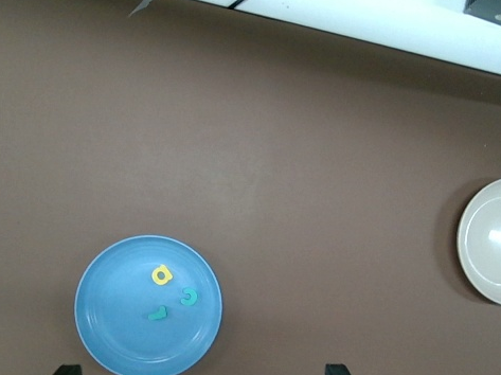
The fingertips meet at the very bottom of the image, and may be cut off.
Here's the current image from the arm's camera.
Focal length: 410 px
| the blue plate at (107, 329) offset from gripper (L/R) | Left: 16.2 cm. |
| TCP to the blue plate at (107, 329) along tool axis | 39.4 cm. |
